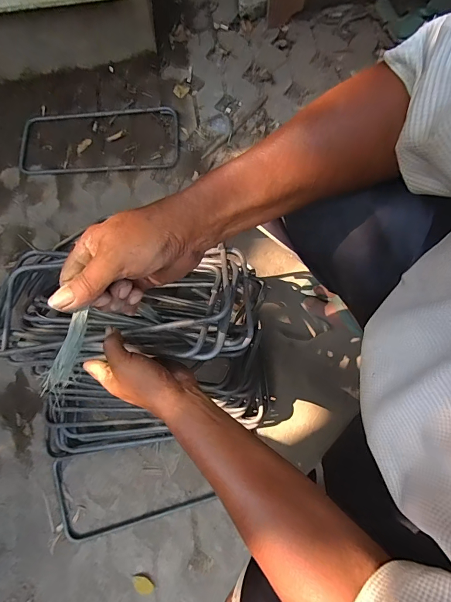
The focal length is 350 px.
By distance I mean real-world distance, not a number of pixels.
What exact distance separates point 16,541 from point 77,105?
2.850ft

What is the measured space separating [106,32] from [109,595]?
1049 mm

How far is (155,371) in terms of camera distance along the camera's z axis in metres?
0.377

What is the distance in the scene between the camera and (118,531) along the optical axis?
0.609 metres

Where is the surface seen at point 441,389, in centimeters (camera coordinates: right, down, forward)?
(15.7, 6.5, 25.7)

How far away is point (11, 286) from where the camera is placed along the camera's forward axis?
522 millimetres

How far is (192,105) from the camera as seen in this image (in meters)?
0.789

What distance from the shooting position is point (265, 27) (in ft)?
2.646

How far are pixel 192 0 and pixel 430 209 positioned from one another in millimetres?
838

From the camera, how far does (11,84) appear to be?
0.780 meters

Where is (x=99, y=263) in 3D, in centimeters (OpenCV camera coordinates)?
(-9.7, -2.9, 27.1)

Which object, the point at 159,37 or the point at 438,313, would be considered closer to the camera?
the point at 438,313

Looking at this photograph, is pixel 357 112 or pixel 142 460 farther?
pixel 142 460

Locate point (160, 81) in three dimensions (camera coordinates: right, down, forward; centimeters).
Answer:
(-14.4, -48.5, 78.2)

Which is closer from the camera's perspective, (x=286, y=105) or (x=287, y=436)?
(x=287, y=436)

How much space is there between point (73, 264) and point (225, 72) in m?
0.716

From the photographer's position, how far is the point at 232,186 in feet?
0.944

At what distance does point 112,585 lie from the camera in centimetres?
59.0

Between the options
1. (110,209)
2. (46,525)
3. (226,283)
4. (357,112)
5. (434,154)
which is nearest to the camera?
(434,154)

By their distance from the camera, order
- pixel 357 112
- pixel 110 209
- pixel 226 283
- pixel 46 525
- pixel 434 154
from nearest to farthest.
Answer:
pixel 434 154 < pixel 357 112 < pixel 226 283 < pixel 46 525 < pixel 110 209

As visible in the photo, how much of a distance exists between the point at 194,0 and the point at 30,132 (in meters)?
0.498

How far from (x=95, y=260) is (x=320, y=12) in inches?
34.99

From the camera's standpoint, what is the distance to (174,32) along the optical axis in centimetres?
81.7
